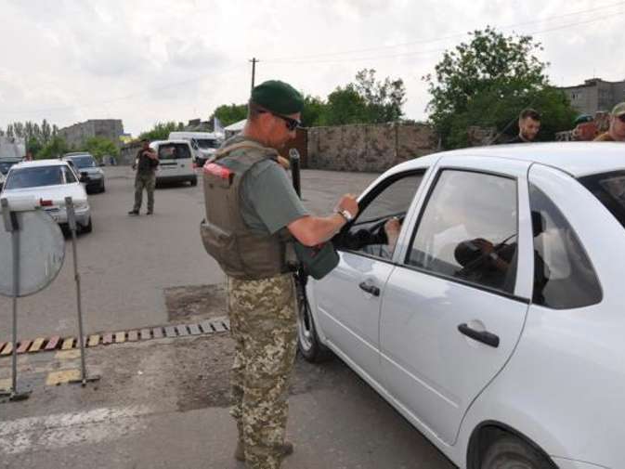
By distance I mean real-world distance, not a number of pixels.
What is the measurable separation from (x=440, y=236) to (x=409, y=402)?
2.67 feet

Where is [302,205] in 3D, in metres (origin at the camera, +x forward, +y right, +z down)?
(2.44, -0.04, -0.12)

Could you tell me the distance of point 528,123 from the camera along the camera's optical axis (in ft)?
17.9

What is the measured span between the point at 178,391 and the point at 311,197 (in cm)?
1300

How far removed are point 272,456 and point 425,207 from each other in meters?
1.42

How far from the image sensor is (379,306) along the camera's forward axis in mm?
2897

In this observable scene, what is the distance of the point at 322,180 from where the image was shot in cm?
2345

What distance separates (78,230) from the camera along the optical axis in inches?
447

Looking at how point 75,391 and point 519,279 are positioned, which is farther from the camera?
point 75,391

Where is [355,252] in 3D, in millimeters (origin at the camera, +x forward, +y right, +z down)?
(3413, 259, 107)

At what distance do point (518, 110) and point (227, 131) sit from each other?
22997 mm

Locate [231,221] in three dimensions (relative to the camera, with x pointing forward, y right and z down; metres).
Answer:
(2.54, -0.36, -0.06)

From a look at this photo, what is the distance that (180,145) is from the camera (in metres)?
21.8

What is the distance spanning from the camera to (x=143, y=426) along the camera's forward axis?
11.7 feet

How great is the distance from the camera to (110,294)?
683 centimetres

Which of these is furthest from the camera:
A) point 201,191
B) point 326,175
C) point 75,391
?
point 326,175

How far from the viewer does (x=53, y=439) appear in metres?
3.44

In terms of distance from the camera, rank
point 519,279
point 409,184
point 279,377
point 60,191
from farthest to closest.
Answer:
point 60,191 → point 409,184 → point 279,377 → point 519,279

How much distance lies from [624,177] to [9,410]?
12.8 feet

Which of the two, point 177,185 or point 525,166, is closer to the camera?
point 525,166

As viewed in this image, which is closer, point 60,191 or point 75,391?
point 75,391

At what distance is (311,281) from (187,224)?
344 inches

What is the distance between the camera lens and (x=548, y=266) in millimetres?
1976
